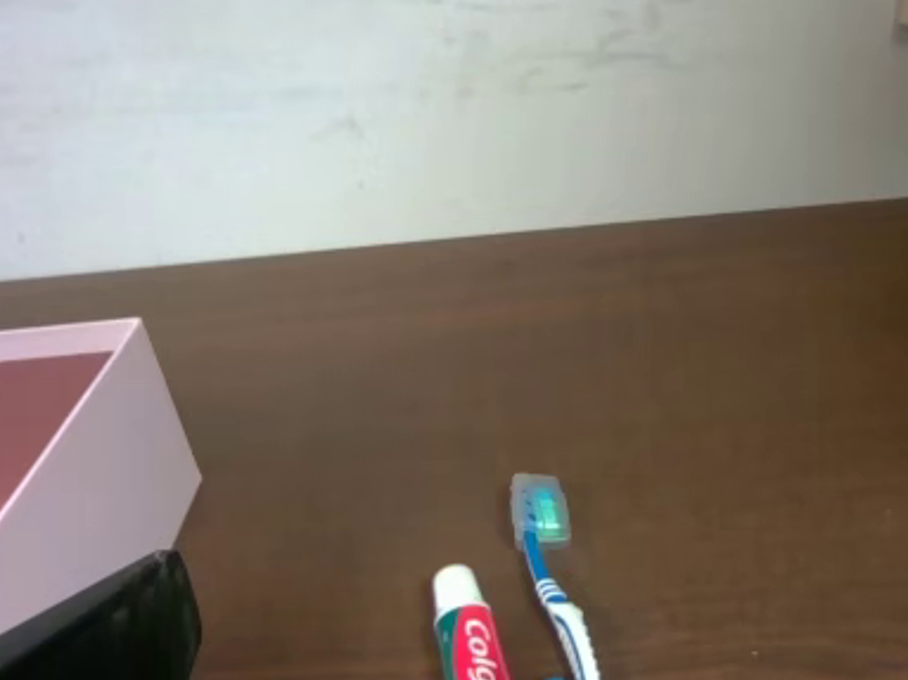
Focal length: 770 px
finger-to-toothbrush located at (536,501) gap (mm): 245
